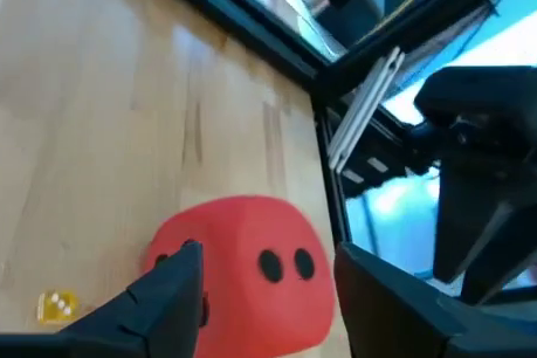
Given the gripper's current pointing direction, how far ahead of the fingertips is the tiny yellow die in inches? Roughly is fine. 2
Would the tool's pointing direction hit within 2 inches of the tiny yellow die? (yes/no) No
